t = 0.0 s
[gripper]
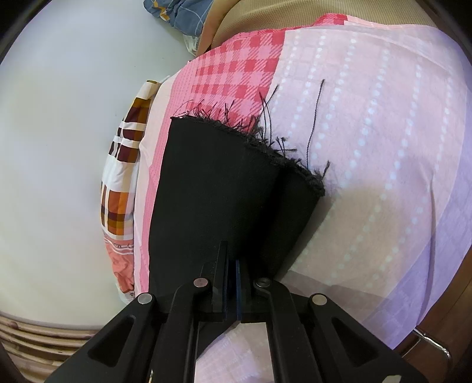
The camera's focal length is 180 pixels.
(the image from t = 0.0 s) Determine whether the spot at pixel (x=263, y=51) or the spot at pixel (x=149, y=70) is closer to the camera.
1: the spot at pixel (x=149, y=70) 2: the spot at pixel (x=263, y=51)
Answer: 2: the spot at pixel (x=263, y=51)
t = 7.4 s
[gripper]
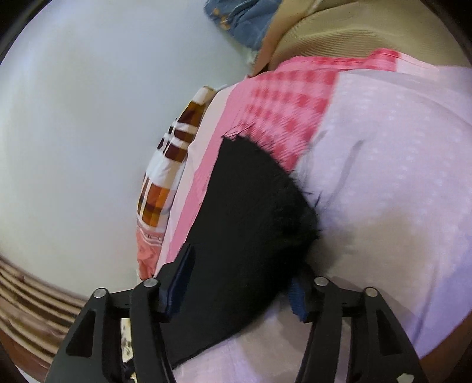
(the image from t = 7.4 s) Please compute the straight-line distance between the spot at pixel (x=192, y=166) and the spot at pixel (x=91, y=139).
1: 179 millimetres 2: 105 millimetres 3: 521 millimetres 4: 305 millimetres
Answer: 3: 521 millimetres
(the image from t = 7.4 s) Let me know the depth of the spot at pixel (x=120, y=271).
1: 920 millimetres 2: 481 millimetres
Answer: 1: 920 millimetres
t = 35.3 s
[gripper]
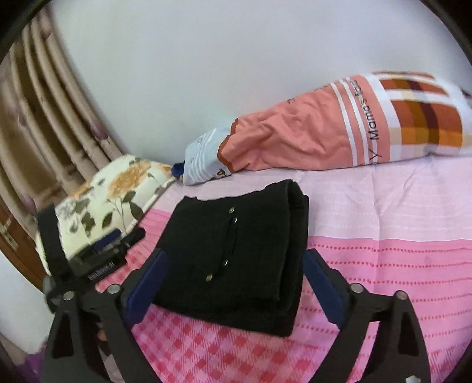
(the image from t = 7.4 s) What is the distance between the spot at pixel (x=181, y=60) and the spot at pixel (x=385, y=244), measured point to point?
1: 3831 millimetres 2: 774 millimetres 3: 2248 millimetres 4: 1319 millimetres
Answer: 2: 774 millimetres
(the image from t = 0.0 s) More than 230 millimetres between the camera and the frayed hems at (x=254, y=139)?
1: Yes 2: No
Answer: 2: No
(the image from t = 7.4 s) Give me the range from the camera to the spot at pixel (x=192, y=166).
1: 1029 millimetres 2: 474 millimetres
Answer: 2: 474 millimetres
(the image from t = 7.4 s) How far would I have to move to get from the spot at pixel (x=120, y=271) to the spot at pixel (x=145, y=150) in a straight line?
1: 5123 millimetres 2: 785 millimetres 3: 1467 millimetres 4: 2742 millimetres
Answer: 2: 785 millimetres
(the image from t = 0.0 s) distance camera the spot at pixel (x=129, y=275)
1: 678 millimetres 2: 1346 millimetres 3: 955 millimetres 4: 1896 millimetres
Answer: 1: 678 millimetres
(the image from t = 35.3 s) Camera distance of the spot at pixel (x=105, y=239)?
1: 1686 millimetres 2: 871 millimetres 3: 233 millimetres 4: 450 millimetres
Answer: 3: 233 millimetres
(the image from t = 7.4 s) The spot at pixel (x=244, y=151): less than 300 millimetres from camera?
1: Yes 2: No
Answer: 1: Yes
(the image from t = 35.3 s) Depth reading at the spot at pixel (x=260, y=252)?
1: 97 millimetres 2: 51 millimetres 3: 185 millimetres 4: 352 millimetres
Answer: 3: 185 millimetres
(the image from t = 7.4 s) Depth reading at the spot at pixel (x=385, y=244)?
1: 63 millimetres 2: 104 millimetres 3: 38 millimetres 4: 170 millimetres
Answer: 1: 63 millimetres
